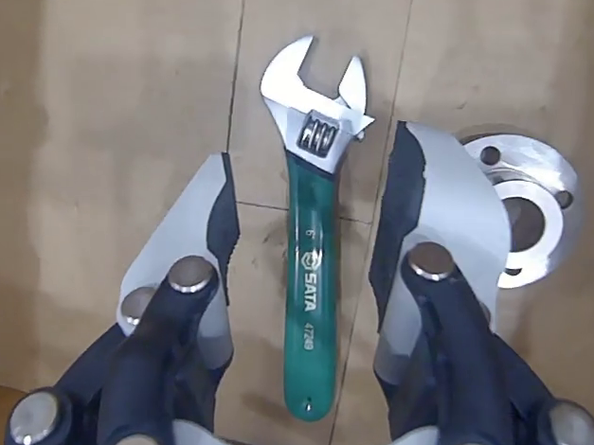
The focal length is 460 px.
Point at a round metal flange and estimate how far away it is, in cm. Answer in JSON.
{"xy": [536, 186], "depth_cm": 14.1}
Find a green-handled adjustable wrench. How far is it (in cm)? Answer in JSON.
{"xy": [317, 127], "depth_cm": 16.5}
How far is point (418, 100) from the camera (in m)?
0.164
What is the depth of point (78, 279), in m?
0.196
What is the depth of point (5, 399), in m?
0.203
